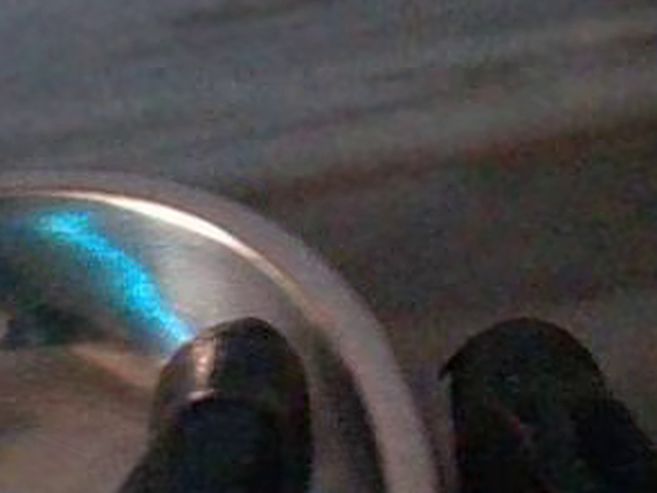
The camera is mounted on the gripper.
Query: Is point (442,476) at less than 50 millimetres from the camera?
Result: No
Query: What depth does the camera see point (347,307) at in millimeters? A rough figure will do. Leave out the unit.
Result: 116
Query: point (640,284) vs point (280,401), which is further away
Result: point (640,284)
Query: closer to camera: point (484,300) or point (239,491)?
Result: point (239,491)
